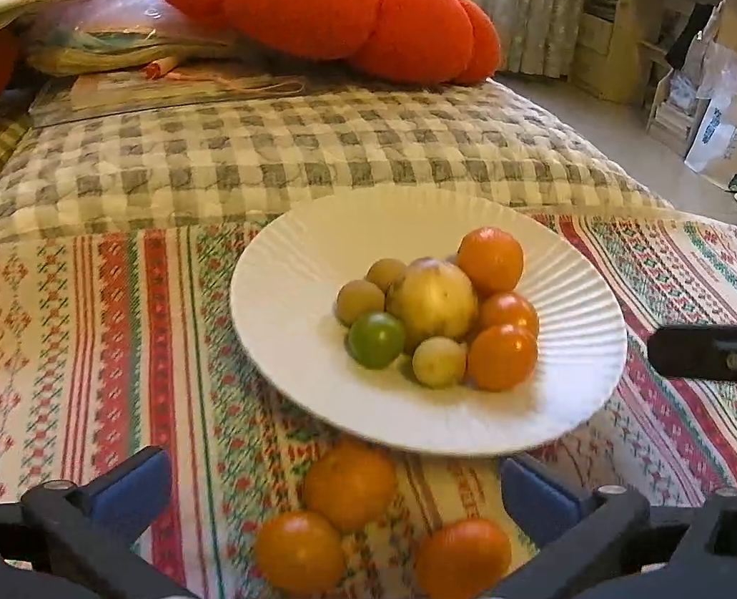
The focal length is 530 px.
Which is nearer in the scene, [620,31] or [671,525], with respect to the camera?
[671,525]

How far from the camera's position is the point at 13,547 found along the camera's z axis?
0.234 feet

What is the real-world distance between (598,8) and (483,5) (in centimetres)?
53.3

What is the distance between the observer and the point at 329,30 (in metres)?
0.403

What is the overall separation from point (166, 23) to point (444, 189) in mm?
348

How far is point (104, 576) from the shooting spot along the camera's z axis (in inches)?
2.43

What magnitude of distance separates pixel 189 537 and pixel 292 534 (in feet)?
0.175

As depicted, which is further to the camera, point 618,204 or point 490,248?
point 618,204

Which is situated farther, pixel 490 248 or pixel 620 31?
pixel 620 31

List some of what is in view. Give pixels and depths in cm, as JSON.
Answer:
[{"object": "plate", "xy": [279, 300], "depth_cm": 28.2}]

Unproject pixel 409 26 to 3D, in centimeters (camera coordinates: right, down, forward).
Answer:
(3.9, -23.9, 42.2)

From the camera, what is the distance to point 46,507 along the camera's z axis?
7.6cm

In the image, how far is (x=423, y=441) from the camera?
207 millimetres

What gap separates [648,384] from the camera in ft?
1.005

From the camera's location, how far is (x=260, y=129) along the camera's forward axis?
37.7 centimetres

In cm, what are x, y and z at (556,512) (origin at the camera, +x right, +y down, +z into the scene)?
(4.2, 4.6, 10.5)

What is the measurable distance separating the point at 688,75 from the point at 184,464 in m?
2.054

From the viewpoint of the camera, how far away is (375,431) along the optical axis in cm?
21.1
